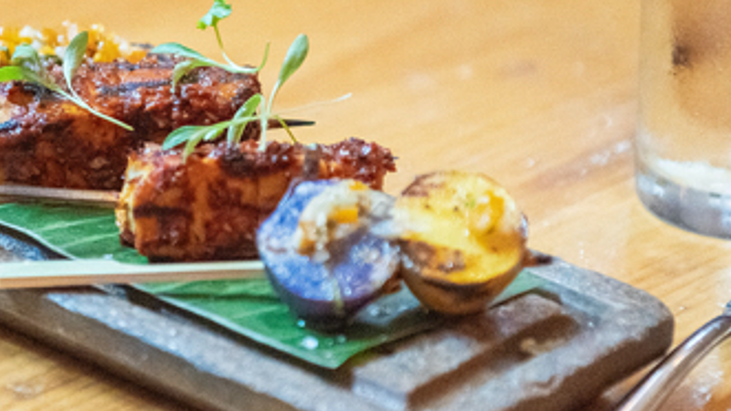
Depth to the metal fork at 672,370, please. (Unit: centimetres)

Its depth is about 52.6 centimetres.

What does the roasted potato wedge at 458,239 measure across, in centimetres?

Best guess: 3.3 centimetres.

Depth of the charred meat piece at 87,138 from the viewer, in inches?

23.0 inches from the camera.

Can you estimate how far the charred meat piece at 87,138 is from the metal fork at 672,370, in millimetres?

Looks like 165 millimetres.

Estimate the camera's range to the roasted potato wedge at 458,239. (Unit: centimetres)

The roasted potato wedge at 458,239 sits about 51.8 centimetres away.

